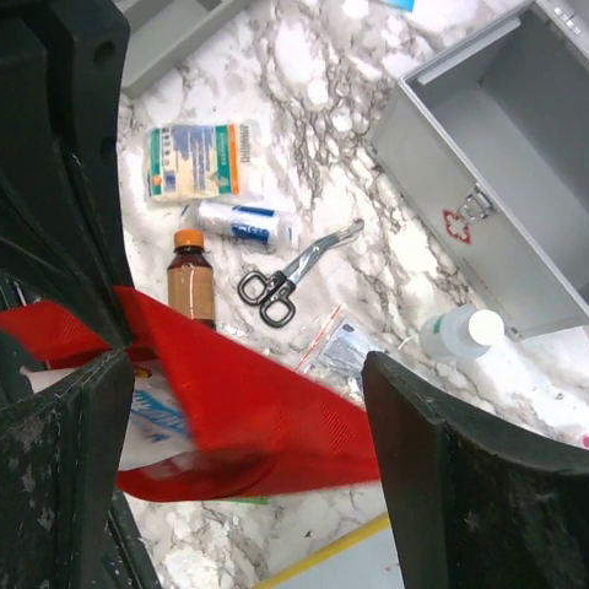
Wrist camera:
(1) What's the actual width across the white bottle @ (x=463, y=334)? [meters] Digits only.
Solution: 0.044
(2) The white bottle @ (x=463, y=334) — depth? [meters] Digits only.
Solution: 0.390
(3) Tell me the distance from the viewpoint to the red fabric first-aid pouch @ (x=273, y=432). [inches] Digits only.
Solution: 5.7
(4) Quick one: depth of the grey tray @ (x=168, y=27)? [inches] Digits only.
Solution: 21.4
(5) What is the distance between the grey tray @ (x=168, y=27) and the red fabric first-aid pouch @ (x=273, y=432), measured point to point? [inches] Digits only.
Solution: 21.3
